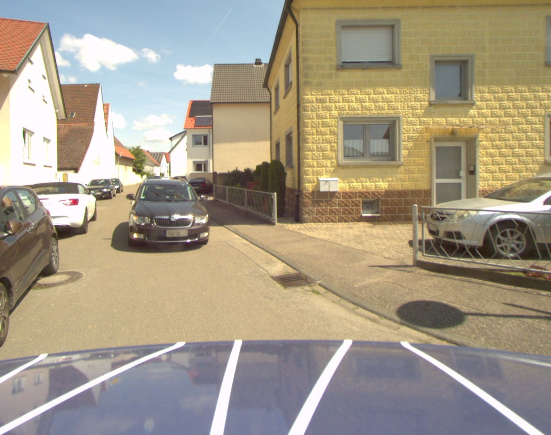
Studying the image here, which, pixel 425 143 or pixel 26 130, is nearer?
pixel 425 143

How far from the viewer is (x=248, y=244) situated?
8215 mm

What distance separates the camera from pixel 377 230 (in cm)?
958

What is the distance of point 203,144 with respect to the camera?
33981 mm

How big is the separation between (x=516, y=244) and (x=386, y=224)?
4190 mm

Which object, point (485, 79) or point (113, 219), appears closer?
point (485, 79)

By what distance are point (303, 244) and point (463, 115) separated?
647cm

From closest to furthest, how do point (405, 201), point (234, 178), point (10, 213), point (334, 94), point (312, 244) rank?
point (10, 213)
point (312, 244)
point (334, 94)
point (405, 201)
point (234, 178)

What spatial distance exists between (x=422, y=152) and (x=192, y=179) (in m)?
23.0

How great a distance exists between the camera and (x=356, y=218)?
10.00 metres

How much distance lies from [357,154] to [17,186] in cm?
1191

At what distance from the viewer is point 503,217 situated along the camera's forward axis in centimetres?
586

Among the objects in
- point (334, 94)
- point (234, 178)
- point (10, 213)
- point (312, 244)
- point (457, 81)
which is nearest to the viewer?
point (10, 213)

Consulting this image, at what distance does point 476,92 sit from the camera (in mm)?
9923

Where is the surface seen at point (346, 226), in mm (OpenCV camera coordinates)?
(2034, 217, 10020)

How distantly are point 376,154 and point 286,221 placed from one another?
11.6 feet

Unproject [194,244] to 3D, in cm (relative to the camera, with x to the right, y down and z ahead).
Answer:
(-172, 55, 669)

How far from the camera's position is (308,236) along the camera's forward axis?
8879mm

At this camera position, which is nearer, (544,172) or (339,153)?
(339,153)

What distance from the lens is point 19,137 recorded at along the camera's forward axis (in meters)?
10.9

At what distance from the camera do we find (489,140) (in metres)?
10.2

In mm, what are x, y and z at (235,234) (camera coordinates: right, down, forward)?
(-1211, 481, 9425)

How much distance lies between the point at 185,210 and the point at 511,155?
31.8 feet
